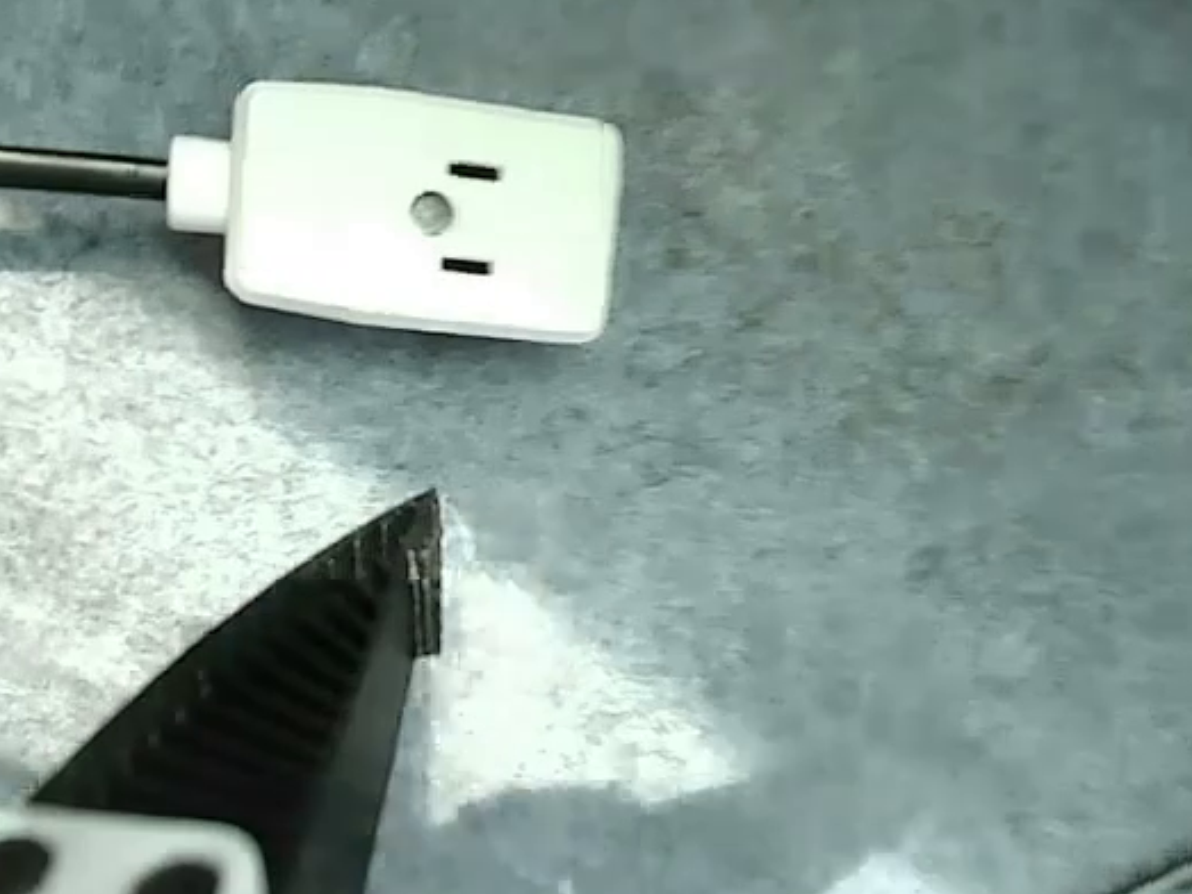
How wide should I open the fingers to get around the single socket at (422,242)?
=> ~29 millimetres.
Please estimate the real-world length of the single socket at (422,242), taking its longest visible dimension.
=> ~56 millimetres.
